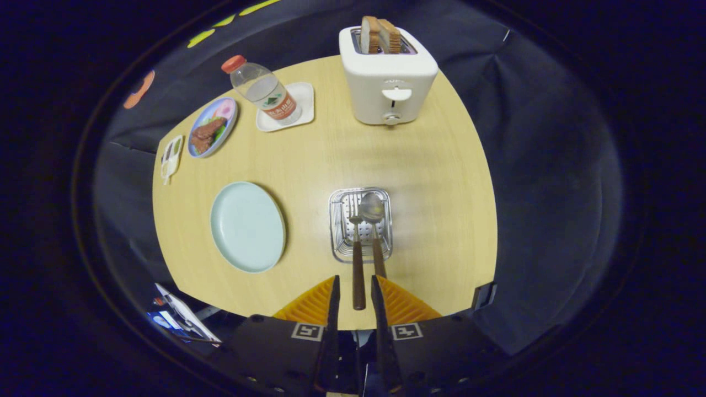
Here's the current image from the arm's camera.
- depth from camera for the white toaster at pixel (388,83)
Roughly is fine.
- 16 cm
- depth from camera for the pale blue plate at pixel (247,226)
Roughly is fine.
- 32 cm
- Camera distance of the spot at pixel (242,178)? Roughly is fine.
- 32 cm
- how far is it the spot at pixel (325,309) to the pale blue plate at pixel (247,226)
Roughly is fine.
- 31 cm
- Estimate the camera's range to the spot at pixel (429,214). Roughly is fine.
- 30 cm
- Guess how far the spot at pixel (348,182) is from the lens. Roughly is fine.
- 31 cm
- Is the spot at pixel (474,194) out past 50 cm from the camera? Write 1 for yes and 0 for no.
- 0
